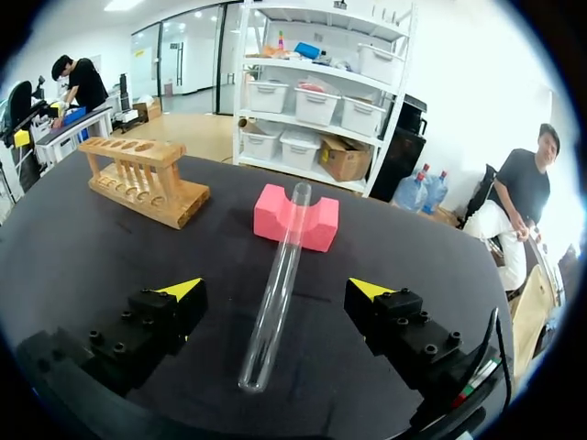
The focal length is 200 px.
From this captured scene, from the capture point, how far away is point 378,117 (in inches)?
41.67

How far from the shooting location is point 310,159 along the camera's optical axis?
4.691ft

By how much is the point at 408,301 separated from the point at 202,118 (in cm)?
362.5

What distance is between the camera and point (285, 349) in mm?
119

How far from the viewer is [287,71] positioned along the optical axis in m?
1.41

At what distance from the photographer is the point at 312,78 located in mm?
999

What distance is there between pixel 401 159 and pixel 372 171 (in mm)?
313

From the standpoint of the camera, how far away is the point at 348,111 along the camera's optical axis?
1113 millimetres

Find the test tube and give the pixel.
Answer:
[285, 248]

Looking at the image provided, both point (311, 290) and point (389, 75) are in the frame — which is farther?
point (389, 75)

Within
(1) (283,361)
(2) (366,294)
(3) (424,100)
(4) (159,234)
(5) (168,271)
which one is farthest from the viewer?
(3) (424,100)

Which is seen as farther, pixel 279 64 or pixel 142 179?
pixel 279 64

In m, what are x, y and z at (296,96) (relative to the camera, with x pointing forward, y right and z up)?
(1.094, 0.097, 0.758)

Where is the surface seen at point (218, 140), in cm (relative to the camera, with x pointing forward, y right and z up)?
(222.4, -78.8, 91.2)

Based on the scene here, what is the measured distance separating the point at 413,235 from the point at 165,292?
294mm

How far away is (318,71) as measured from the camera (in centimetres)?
100.0

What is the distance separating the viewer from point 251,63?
1.04 metres

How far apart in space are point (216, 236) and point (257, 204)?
2.20 inches
